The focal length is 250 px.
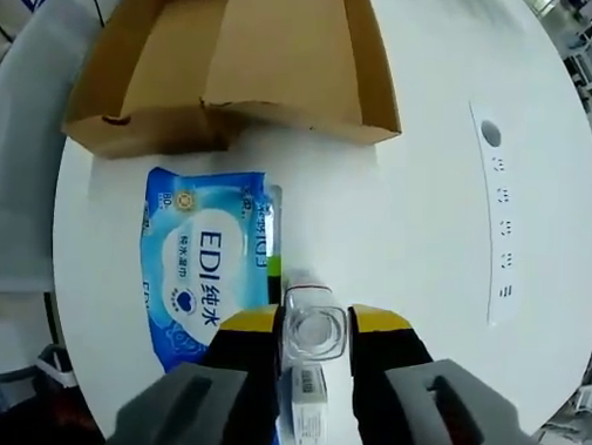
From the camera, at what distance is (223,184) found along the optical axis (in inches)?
7.29

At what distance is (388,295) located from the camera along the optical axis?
22.0 cm

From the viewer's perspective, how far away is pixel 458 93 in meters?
0.242

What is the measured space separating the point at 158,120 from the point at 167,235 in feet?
0.299

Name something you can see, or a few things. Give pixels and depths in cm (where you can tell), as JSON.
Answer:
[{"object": "small white carton", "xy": [310, 409], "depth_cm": 15.1}, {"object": "small clear bottle", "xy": [314, 331]}, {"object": "blue wet-wipe pack", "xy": [204, 261], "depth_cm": 18.0}]

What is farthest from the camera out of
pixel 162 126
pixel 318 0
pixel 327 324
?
pixel 318 0

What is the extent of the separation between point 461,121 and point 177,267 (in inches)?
13.62

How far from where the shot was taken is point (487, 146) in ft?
0.779

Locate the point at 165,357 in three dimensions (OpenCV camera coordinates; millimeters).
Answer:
(-118, 123, 176)

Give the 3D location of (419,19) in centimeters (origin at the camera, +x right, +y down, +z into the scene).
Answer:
(18.9, -31.6, 25.3)

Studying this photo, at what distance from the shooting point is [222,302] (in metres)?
0.177

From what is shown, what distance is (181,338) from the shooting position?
0.178m

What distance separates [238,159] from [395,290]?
0.650 feet

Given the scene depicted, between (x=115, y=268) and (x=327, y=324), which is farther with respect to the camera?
(x=115, y=268)

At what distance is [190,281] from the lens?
179 mm

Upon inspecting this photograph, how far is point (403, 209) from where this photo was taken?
227 millimetres

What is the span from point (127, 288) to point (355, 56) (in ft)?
1.169

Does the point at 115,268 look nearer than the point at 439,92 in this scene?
Yes
